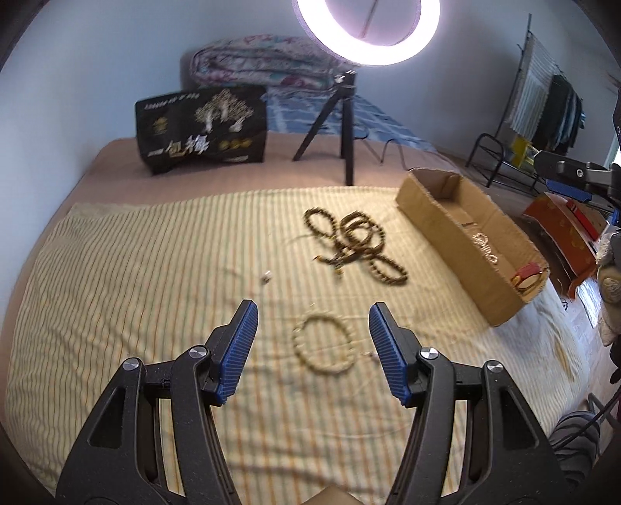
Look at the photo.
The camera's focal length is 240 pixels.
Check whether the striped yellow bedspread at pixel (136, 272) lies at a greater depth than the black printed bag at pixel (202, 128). nope
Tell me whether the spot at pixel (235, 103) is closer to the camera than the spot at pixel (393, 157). yep
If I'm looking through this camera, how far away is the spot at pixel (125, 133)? approx. 47.1 cm
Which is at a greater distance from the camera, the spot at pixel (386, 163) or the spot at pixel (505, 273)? the spot at pixel (386, 163)
